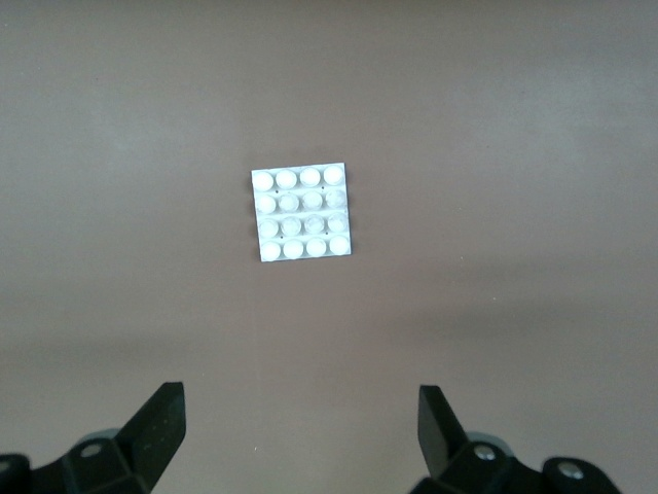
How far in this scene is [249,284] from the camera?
22.51 inches

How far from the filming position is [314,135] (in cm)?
54.2

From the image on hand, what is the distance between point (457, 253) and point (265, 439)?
40.4cm

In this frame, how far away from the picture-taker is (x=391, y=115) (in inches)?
21.25

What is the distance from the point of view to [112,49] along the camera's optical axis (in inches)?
20.36

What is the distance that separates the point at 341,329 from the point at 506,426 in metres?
0.30

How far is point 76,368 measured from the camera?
1.915 ft

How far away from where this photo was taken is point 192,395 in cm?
59.5

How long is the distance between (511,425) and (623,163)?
422 mm

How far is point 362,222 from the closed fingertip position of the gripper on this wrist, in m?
0.41

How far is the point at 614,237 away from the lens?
0.57 meters

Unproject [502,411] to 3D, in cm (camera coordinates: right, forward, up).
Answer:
(26.4, 61.1, -25.1)

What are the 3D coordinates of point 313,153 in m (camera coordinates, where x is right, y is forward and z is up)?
(-0.025, 0.546, 0.130)

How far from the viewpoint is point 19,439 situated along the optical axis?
59.8 centimetres

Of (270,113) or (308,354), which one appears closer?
(270,113)

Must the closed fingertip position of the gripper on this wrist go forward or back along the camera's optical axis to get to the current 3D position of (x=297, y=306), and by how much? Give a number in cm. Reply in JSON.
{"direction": "forward", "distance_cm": 41.5}

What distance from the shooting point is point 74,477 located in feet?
0.32

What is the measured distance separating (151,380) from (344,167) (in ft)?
1.39

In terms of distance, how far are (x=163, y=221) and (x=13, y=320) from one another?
0.27 m

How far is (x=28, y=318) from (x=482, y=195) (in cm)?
67.6

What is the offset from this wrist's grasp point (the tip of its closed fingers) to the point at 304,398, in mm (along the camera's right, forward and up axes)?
(-30, 436, -167)

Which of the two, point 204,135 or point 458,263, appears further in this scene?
point 458,263

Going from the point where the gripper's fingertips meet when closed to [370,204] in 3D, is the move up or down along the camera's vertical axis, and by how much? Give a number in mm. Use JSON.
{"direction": "up", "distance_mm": 122}

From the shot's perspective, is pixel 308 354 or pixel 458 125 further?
pixel 308 354

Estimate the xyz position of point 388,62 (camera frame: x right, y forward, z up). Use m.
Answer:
(0.075, 0.529, 0.249)
